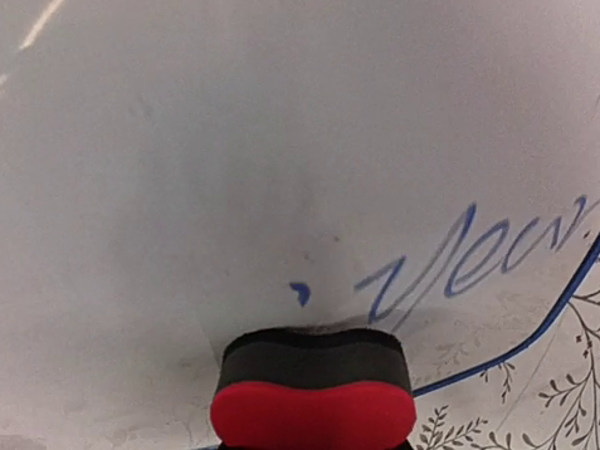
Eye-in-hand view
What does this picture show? A red and black eraser is against a whiteboard that has some blue handwriting on it.
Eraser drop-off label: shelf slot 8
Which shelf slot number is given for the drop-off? The drop-off is shelf slot 8.
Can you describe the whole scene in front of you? A pale whiteboard with a blue edge fills most of the view, with blue handwriting running off the right side and a small leftover blue mark nearby. A red and black eraser is at the bottom centre. Beyond the board's edge at the lower right is a light surface with a dark leafy branch pattern.
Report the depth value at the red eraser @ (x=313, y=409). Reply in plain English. The depth is 7.0cm.
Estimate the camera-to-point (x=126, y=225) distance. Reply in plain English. 6.0cm, roughly.
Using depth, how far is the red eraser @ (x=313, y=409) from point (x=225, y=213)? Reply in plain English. Best guess: 3.7cm.
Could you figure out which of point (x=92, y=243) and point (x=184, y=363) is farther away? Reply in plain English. Point (x=184, y=363) lies farther out.
